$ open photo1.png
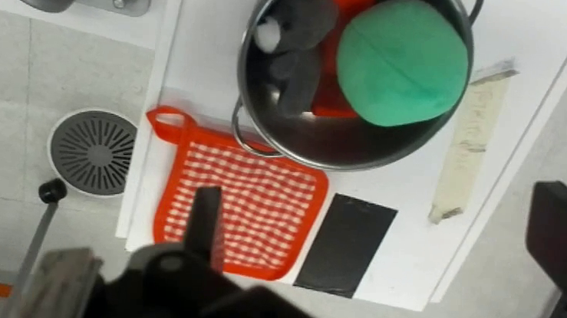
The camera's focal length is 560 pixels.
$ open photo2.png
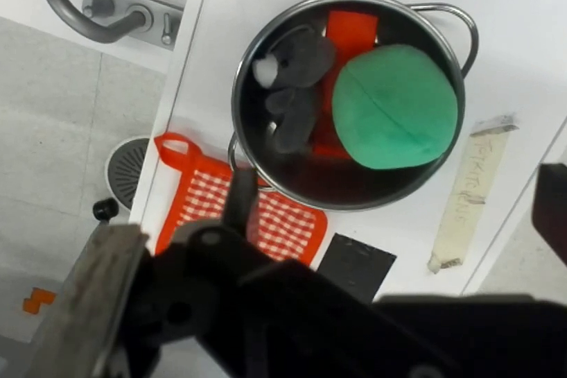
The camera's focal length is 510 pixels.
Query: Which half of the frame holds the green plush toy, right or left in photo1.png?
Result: right
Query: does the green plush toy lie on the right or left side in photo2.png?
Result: right
